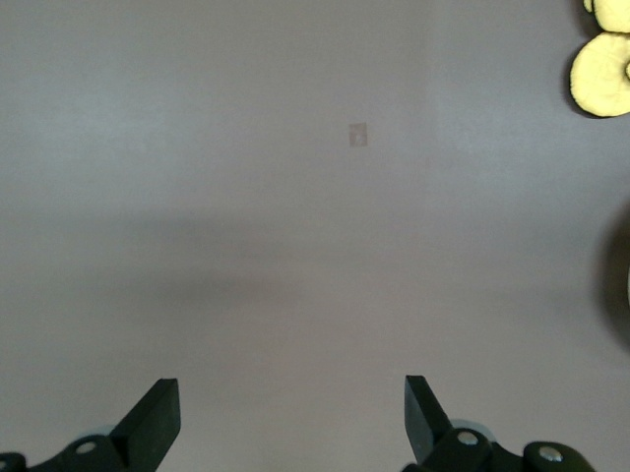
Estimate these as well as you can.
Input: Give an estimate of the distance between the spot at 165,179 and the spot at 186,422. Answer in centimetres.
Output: 37.1 cm
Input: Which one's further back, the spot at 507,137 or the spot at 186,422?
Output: The spot at 186,422
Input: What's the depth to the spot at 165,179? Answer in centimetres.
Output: 52.7 cm
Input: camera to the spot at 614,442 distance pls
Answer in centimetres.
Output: 55.1 cm
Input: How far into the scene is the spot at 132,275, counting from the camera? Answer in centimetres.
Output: 55.3 cm
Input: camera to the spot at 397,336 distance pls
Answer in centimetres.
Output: 54.3 cm
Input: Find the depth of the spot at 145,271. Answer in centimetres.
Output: 55.0 cm
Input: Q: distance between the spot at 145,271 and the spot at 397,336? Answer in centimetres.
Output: 37.4 cm
